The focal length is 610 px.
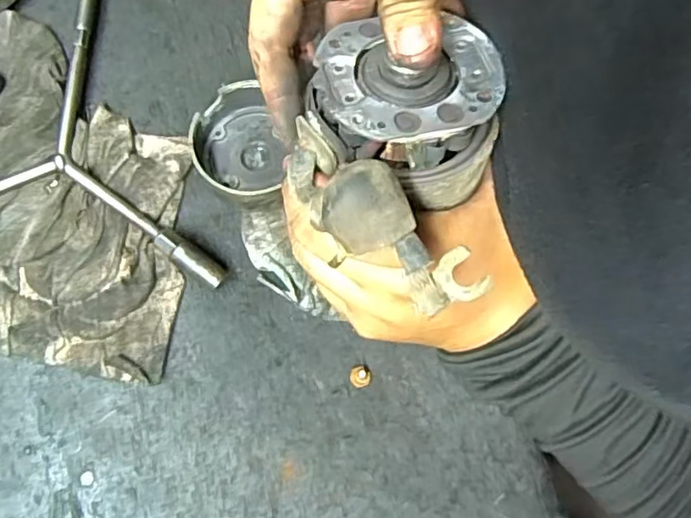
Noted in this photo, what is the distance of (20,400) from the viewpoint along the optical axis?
37.0cm

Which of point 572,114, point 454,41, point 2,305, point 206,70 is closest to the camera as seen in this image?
point 572,114

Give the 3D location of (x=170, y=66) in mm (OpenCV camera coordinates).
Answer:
(-128, -141, 420)

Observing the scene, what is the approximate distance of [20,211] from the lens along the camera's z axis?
0.364 meters

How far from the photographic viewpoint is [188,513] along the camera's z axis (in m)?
0.374

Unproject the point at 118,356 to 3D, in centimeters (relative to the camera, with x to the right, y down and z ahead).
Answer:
(-14.2, 6.1, 37.1)

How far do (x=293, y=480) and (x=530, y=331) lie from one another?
18.8cm

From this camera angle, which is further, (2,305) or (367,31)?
(2,305)

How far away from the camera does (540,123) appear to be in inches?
7.61

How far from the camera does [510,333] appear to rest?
0.918 feet

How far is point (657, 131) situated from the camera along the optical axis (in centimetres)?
16.3

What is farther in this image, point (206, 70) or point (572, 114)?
point (206, 70)

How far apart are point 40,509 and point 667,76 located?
389 millimetres

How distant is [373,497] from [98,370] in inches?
7.37

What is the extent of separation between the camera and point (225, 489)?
38.0cm

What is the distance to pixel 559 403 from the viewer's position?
285 millimetres

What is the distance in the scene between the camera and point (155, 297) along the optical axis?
38.5cm

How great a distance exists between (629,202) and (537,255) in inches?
1.59

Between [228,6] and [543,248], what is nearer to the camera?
[543,248]

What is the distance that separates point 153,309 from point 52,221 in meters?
0.086

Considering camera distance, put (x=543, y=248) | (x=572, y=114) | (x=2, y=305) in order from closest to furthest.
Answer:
1. (x=572, y=114)
2. (x=543, y=248)
3. (x=2, y=305)

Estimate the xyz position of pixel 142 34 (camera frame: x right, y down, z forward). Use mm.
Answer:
(-148, -165, 417)

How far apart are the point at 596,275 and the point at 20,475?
1.140 ft
